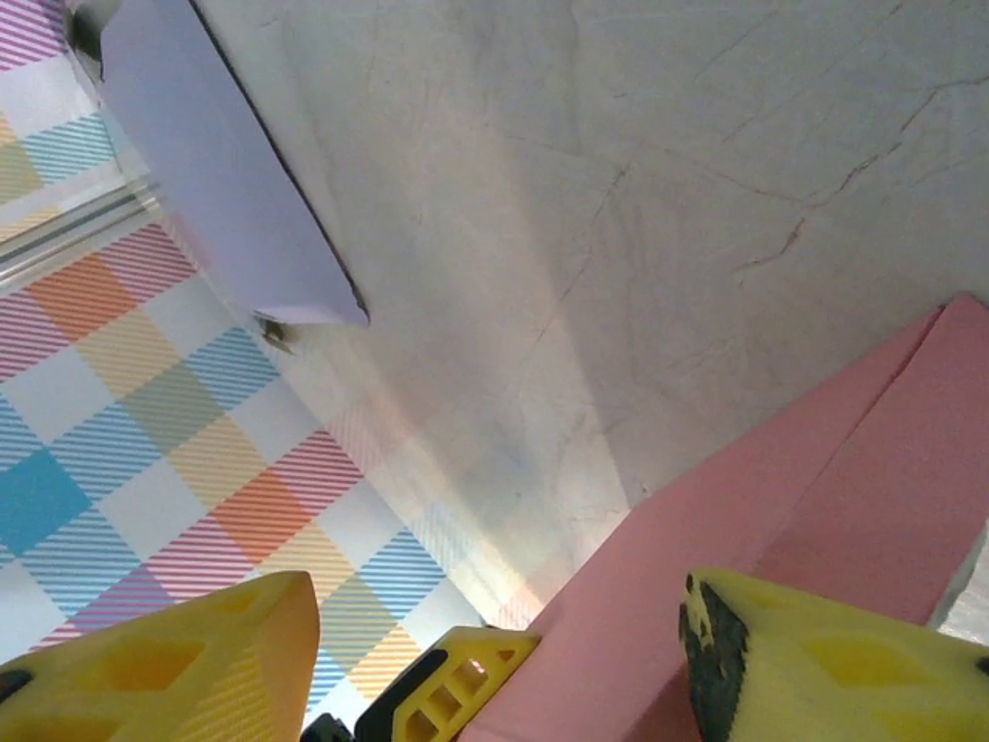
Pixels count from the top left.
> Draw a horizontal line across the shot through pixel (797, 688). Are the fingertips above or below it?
above
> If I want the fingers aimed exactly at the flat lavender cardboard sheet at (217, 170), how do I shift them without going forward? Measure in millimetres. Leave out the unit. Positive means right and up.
-195, +12
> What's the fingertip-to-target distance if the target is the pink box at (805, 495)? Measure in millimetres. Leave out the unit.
73
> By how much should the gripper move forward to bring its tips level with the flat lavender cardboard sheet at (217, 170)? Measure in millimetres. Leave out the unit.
378
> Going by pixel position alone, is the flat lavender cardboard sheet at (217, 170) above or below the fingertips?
above
